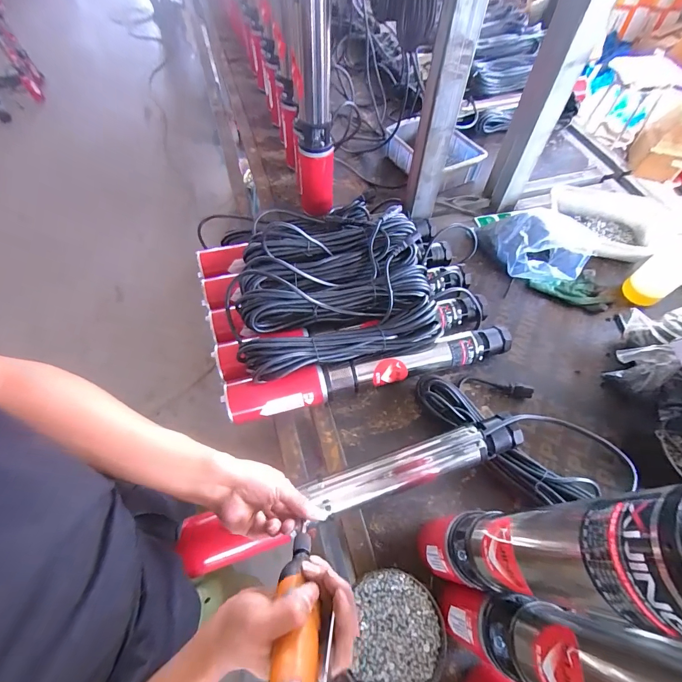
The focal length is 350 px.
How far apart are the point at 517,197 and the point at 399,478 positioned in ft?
2.613

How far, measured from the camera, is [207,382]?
62.09 inches

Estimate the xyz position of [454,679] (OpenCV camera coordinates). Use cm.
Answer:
(15.1, 45.0, 46.4)

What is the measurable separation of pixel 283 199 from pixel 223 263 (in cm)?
30.1

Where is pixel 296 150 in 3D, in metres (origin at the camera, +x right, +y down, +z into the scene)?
(-0.105, -0.447, 0.830)

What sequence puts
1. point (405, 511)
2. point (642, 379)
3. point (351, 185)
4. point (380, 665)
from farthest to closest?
point (351, 185) > point (642, 379) > point (405, 511) > point (380, 665)

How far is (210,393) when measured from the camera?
1542 mm

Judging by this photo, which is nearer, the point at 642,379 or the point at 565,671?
the point at 565,671

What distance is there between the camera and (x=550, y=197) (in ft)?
3.226

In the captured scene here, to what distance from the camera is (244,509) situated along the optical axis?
0.399m

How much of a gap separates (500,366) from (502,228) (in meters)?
0.337

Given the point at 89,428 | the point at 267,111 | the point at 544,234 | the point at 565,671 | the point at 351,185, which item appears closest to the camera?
the point at 565,671

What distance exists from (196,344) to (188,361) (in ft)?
0.346

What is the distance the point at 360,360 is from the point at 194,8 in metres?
2.112

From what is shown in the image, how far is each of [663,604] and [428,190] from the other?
0.774 m

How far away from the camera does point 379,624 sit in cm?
47.1

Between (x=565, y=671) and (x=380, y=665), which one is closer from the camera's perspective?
(x=565, y=671)

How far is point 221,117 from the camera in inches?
45.66

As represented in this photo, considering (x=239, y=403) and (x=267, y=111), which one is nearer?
(x=239, y=403)

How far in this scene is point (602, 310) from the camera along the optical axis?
766mm

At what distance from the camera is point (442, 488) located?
23.03 inches

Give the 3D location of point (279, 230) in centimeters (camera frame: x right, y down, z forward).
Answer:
(-12.1, -21.4, 68.9)

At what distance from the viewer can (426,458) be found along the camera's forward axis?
0.529 metres
